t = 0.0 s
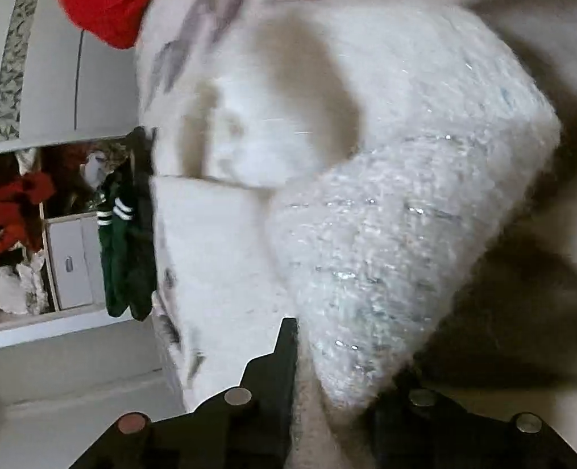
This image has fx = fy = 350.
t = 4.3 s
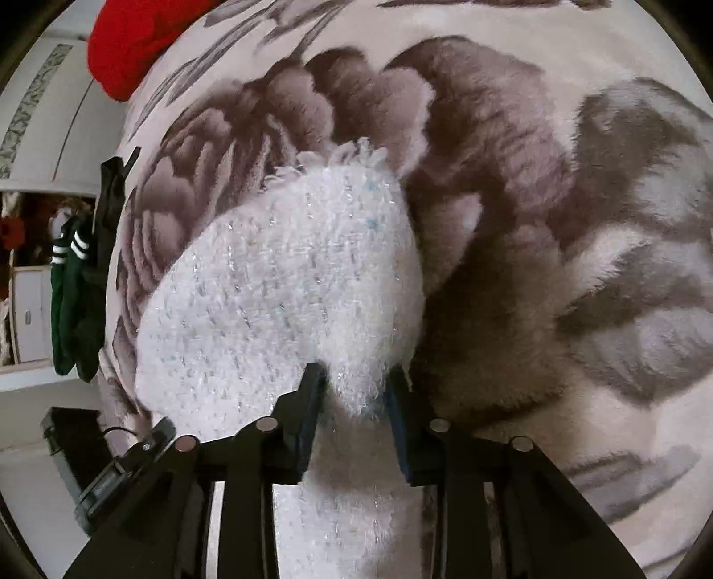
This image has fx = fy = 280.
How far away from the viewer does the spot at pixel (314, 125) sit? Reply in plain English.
Approximately 13.4 centimeters.
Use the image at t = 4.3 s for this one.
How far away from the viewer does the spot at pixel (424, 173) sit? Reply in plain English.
Roughly 11.0 centimeters.
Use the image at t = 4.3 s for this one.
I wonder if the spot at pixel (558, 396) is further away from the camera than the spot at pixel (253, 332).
No
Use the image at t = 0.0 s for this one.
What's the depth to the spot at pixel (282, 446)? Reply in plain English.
Its depth is about 6.6 centimeters.
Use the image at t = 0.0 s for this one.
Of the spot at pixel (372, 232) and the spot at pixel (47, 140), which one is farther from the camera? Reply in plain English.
The spot at pixel (47, 140) is the farther one.
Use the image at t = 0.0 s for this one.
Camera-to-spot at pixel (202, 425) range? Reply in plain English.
Roughly 6.9 centimeters from the viewpoint.
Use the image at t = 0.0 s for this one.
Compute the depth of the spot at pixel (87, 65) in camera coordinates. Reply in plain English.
I'd say 127.2 centimeters.
